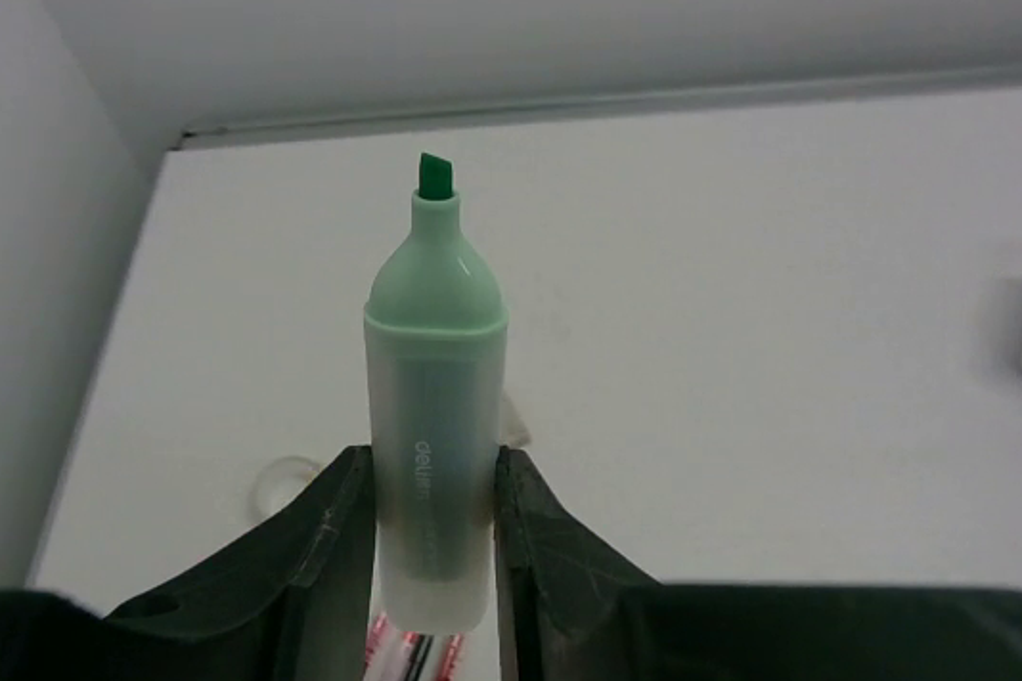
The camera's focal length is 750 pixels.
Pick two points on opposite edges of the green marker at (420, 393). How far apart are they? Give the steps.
Actual span ≈ 2.3 cm
Endpoints: (370, 393), (500, 393)
Span in pixels = 500 − 370 = 130 px
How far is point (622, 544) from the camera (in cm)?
45.0
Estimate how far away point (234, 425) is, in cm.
52.5
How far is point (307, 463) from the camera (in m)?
0.50
